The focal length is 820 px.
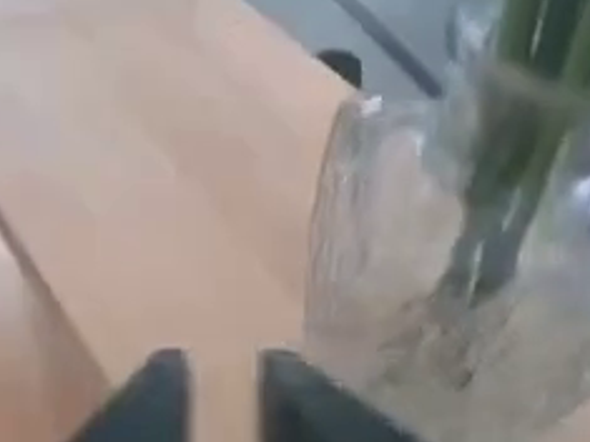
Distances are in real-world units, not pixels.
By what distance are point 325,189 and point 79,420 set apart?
0.787 ft

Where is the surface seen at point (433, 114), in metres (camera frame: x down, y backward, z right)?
(-0.025, -0.206, 0.031)

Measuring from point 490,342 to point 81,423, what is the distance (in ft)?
0.847

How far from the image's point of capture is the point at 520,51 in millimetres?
190

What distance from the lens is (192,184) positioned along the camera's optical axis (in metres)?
0.328

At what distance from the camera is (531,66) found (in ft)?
0.624

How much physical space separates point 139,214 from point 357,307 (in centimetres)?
12.5

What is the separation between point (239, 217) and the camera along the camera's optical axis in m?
0.317

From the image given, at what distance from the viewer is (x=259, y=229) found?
1.031 feet

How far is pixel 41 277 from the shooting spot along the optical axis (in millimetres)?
271

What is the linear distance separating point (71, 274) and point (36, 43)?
16.4 cm

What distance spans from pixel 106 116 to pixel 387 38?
2374 mm

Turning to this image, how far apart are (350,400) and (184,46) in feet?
1.135

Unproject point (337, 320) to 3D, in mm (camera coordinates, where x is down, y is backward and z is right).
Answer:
(26, -216, 10)

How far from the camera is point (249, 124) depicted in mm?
371

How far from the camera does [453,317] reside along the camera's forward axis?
0.199m

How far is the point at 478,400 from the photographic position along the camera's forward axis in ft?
0.703

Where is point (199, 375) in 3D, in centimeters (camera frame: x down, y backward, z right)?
(4.8, -25.1, -3.0)
